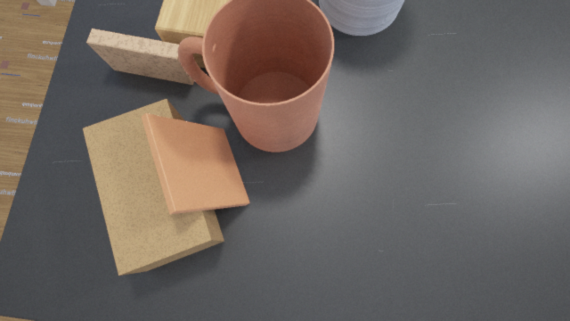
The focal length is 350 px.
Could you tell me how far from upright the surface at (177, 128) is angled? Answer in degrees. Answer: 29 deg.
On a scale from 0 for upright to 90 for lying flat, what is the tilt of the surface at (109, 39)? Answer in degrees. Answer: 90 deg.
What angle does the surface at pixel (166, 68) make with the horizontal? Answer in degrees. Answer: 90 deg.
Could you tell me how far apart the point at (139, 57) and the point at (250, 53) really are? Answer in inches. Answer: 3.5 in.
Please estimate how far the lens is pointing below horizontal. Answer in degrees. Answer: 76 deg.
